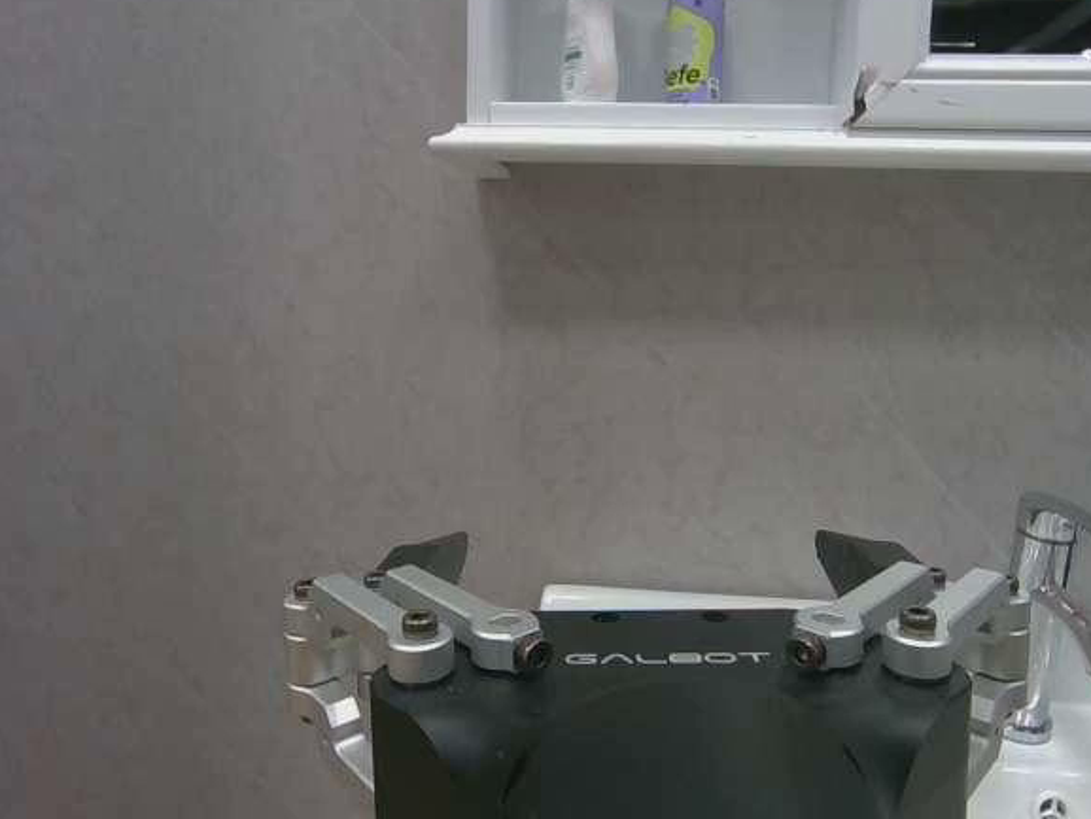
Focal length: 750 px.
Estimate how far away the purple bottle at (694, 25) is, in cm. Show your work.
Physical size ≈ 4.1 cm
Edges: (667, 25), (722, 27)
Size in pixels = sqrt((722 - 667)^2 + (27 - 25)^2) = 55 px
Depth = focal length * physical size / size in pixels = 750 * 4.1 / 55 = 55.9 cm
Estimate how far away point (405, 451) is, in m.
0.67
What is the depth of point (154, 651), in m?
0.72
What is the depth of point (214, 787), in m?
0.74
